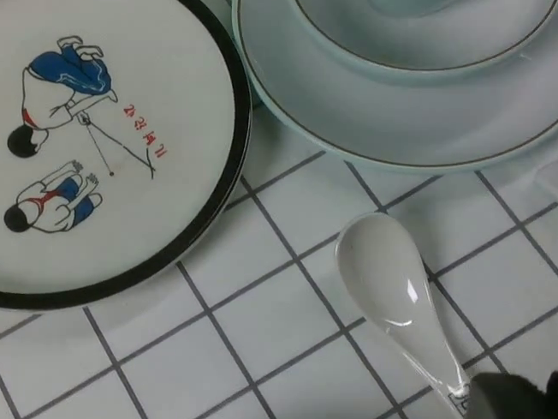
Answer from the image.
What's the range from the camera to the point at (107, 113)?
Approx. 0.376 metres.
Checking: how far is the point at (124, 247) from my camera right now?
Approx. 0.348 metres.
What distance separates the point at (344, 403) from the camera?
Approx. 0.329 metres.
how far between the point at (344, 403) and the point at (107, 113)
Approx. 0.177 metres.
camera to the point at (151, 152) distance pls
Approx. 0.368 metres.
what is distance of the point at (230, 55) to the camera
Approx. 0.369 metres.
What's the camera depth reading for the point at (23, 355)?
Approx. 0.336 metres.
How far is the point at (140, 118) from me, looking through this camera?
Approx. 0.375 metres.
